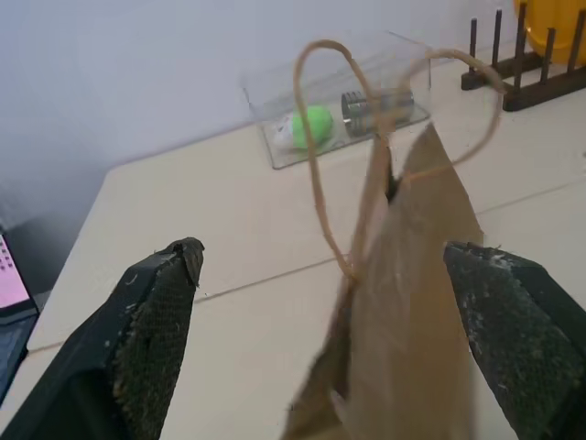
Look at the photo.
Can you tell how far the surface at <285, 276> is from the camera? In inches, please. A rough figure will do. I'd say 13 inches.
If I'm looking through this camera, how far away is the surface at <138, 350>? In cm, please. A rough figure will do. Maybe 6 centimetres.
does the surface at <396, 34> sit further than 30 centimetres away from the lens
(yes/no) Yes
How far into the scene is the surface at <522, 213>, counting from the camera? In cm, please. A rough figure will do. Somewhere near 33 centimetres.
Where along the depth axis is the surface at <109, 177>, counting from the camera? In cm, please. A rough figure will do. I'd say 64 centimetres.
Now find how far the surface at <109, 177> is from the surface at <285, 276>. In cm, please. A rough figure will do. They're about 46 centimetres apart.
